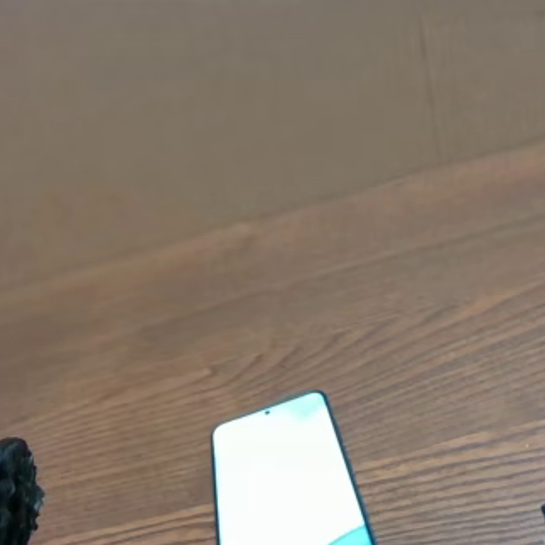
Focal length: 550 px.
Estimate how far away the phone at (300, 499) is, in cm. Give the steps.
True size ~ 7.4 cm
Edges: (218, 526), (354, 482)
Size in pixels = sqrt((354 - 218)**2 + (526 - 482)**2) = 143 px
Depth = focal length * true size / size in pixels = 550 * 7.4 / 143 = 28.5 cm
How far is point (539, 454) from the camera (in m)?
0.275
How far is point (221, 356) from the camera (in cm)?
41.8
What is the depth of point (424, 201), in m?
0.547
